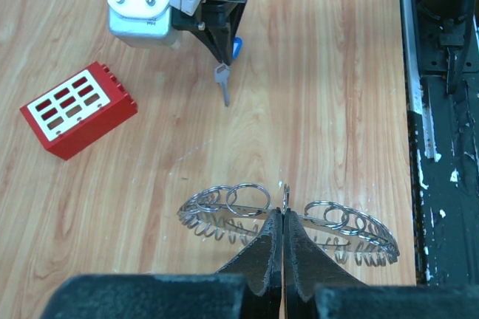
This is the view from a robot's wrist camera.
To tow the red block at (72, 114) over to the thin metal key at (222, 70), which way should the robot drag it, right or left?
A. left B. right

B

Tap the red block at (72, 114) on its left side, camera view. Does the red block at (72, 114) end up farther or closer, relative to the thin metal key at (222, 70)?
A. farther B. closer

B

